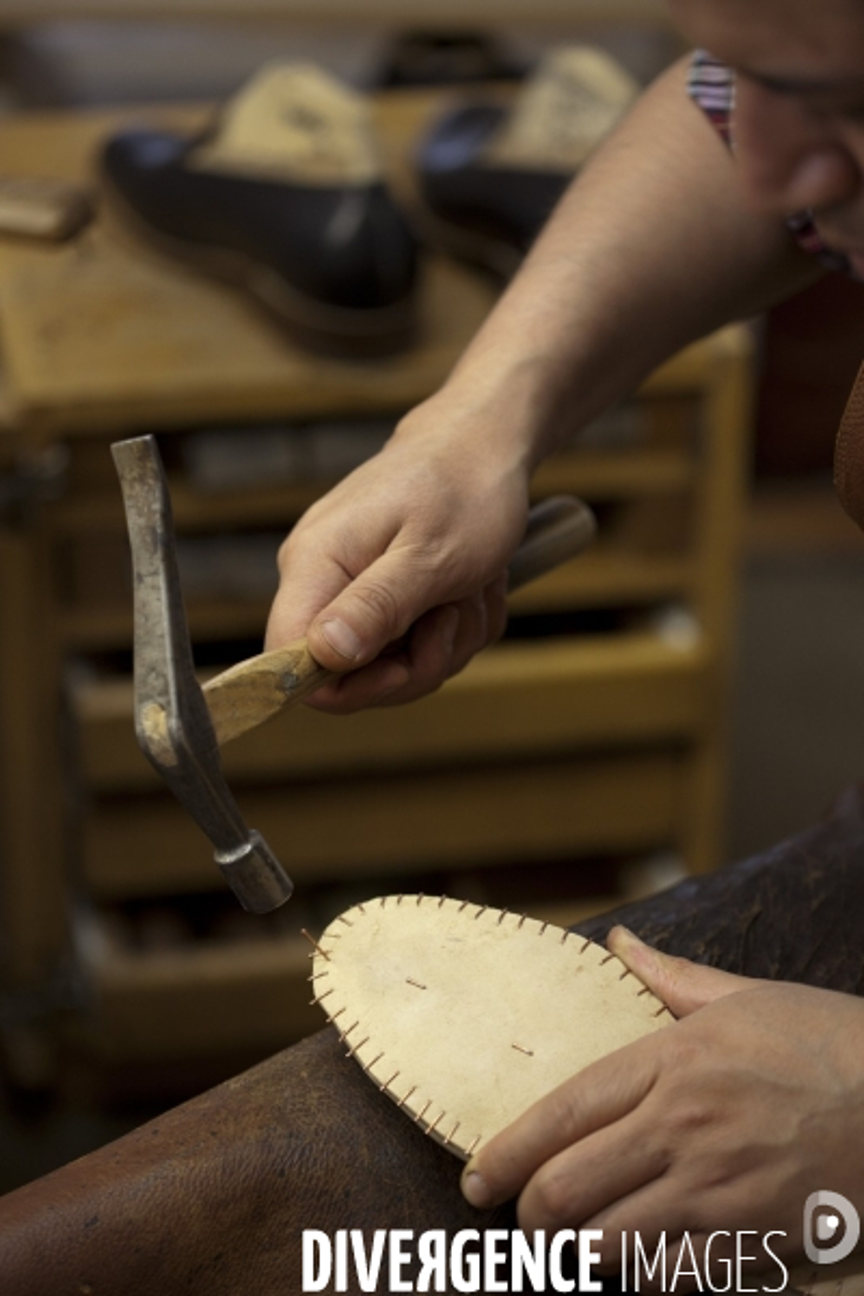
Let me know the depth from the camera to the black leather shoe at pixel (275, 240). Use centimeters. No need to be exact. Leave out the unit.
136

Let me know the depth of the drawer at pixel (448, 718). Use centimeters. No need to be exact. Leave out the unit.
142

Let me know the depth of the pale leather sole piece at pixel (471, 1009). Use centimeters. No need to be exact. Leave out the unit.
85

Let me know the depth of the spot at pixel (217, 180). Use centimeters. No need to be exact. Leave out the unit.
142

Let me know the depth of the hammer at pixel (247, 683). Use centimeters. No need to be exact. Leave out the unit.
87

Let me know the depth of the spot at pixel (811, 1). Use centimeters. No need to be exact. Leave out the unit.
74

